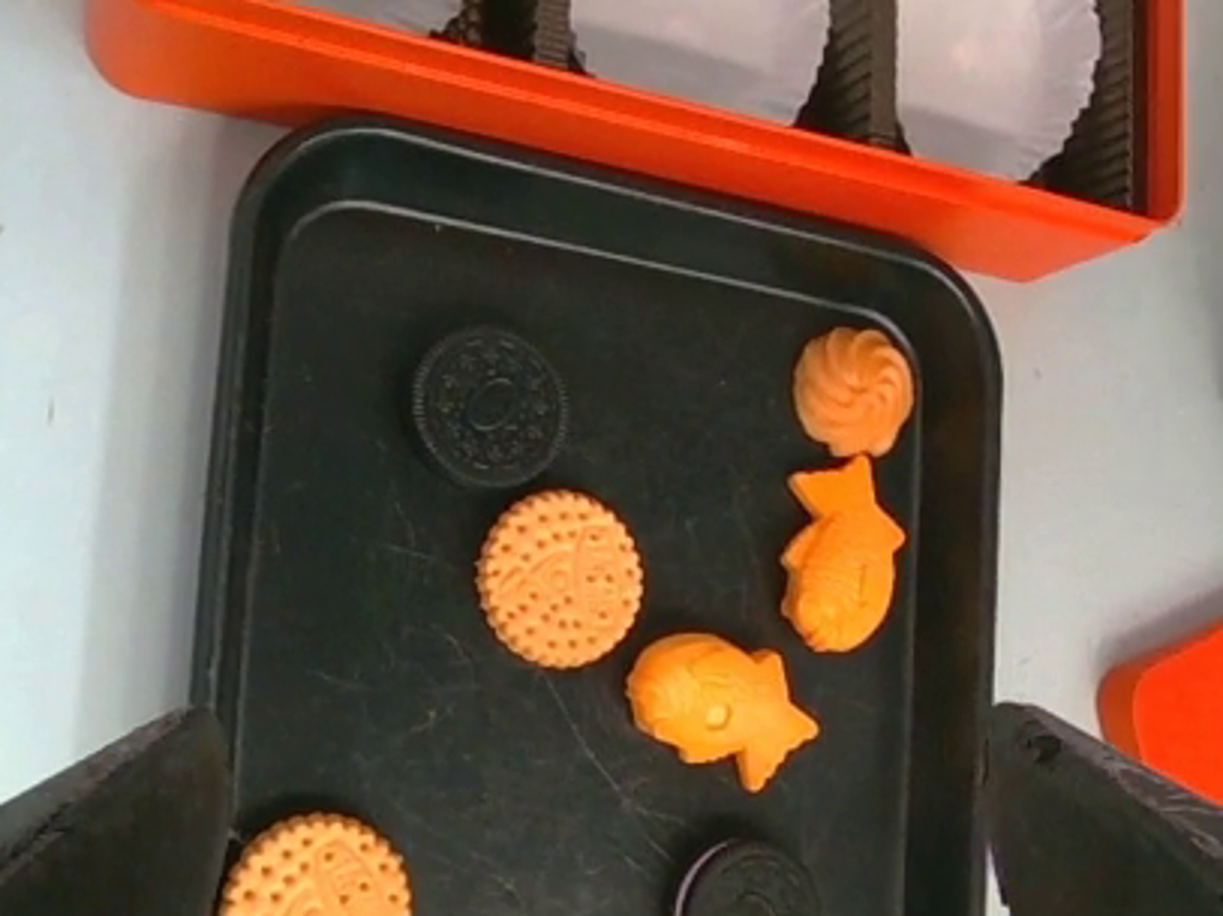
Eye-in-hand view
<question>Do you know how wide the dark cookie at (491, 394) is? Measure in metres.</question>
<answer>Probably around 0.042 metres.</answer>
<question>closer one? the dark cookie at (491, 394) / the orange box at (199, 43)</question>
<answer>The orange box is nearer the lens.</answer>
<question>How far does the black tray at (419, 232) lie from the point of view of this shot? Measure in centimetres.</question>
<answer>About 35.6 centimetres.</answer>
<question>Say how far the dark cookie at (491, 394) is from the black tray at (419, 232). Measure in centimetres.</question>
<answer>I'd say 5.1 centimetres.</answer>
